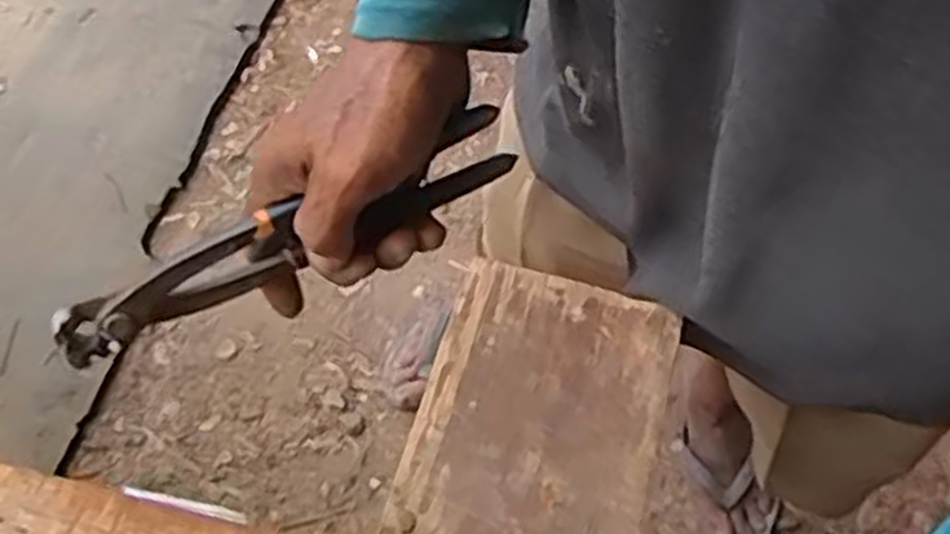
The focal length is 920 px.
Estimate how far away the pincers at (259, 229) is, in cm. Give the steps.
Edges: (52, 337), (495, 121)
Real size ≈ 22.9 cm
Size in pixels = √((495 - 52)² + (337 - 121)²) = 493 px
Depth = focal length · real size / size in pixels = 920 · 22.9 / 493 = 42.7 cm
